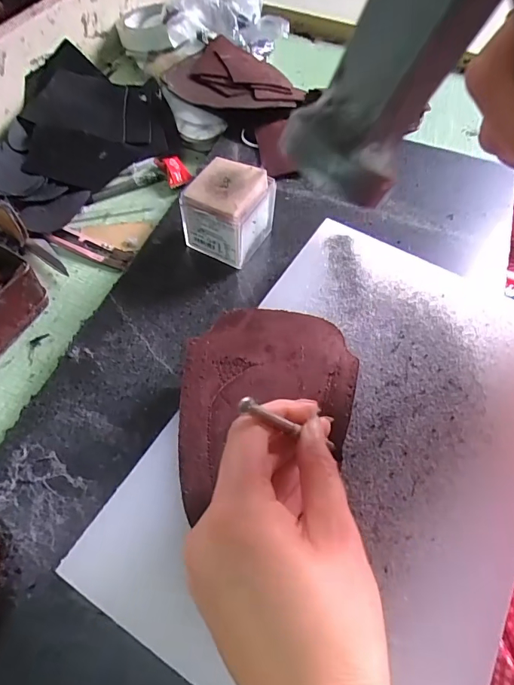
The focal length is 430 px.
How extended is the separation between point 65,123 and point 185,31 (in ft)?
0.62

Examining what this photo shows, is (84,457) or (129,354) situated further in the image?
(129,354)

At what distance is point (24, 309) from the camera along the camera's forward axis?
1.089 ft

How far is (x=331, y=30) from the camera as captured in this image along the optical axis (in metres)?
0.60

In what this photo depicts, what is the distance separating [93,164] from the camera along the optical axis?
43.3 cm

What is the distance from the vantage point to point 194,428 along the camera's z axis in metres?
0.25

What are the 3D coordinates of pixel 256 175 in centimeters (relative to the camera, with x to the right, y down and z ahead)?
(0.0, -12.6, 32.4)

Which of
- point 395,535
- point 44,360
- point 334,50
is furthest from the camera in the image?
point 334,50

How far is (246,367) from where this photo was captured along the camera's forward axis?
0.27 meters

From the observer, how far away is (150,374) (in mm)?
301

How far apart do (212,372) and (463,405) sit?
0.516 feet

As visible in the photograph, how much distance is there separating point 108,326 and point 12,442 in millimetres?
99

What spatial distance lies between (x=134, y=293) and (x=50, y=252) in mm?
108

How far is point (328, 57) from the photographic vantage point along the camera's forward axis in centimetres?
57.6

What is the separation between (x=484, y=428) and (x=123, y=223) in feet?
1.12

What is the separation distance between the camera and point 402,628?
20.4cm

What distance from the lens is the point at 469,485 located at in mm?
241

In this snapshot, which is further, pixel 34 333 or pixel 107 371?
pixel 34 333

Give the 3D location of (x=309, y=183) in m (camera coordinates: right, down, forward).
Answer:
(0.050, -0.152, 0.410)

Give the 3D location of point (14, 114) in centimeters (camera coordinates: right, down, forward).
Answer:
(-25.6, -24.2, 45.3)

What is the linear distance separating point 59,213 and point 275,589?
38.1 centimetres

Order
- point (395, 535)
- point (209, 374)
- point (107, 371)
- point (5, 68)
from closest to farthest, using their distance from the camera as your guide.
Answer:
1. point (395, 535)
2. point (209, 374)
3. point (107, 371)
4. point (5, 68)

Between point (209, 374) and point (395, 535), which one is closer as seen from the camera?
point (395, 535)
